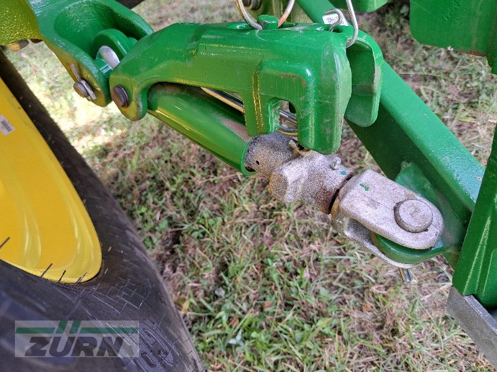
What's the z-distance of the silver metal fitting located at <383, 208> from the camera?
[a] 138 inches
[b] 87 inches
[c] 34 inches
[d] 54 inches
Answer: [c]
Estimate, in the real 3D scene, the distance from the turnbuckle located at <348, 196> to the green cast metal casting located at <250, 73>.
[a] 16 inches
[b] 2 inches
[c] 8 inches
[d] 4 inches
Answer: [c]
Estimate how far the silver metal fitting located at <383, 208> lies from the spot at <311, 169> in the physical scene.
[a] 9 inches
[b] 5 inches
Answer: [b]
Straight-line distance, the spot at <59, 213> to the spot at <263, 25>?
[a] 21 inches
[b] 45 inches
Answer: [a]
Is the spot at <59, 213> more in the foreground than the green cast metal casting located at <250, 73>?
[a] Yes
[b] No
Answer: [b]
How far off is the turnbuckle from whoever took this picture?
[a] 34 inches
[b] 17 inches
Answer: [a]
